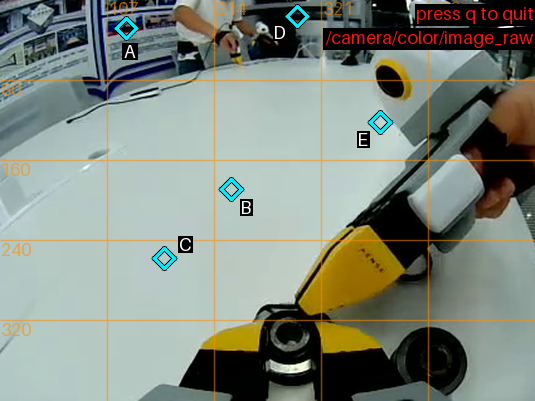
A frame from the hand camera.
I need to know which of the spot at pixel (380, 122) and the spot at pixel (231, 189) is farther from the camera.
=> the spot at pixel (380, 122)
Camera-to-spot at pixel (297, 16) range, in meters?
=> about 2.24 m
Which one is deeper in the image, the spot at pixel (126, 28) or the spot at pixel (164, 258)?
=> the spot at pixel (126, 28)
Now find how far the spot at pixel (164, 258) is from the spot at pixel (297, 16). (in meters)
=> about 2.83 m
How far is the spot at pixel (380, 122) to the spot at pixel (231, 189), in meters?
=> about 0.31 m
